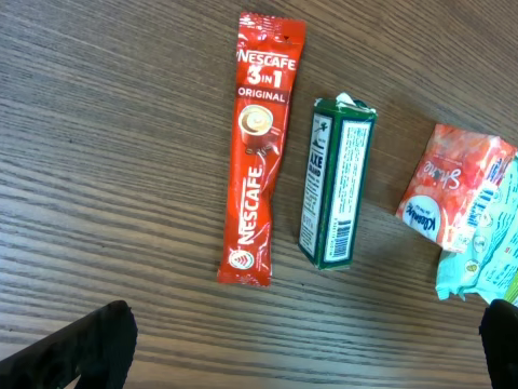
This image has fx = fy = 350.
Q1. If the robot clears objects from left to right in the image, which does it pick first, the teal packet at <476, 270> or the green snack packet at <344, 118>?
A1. the green snack packet

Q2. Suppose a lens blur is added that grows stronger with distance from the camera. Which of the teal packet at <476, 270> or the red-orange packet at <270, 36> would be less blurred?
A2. the red-orange packet

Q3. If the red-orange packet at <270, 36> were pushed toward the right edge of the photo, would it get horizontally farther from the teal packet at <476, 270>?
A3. no

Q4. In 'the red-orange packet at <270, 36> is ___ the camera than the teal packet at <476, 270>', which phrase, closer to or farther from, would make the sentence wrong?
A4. farther from

